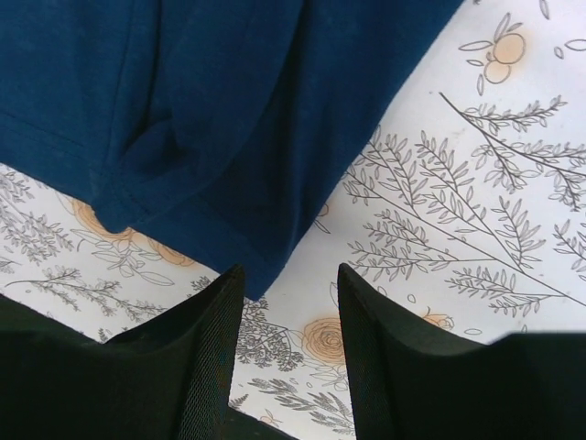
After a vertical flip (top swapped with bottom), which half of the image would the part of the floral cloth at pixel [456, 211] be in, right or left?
right

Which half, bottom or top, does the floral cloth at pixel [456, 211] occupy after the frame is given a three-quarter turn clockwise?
top

